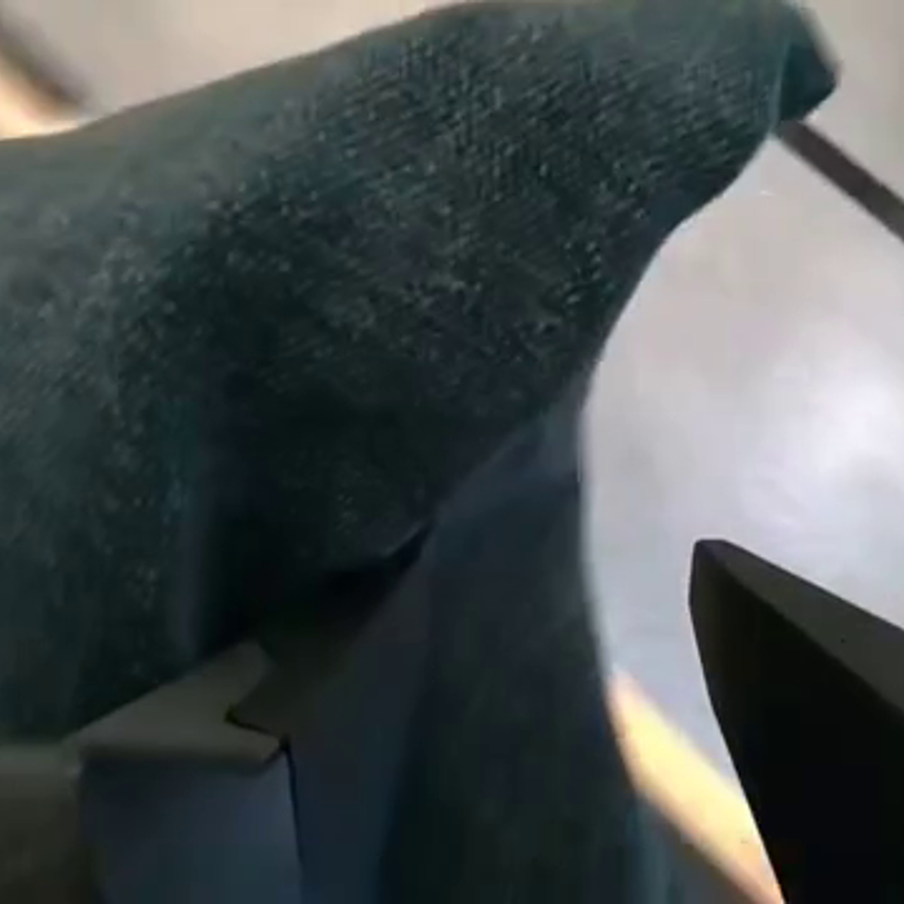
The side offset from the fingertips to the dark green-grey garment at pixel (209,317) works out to four centimetres left.
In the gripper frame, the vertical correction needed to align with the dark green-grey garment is four centimetres up.
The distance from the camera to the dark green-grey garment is eight centimetres.
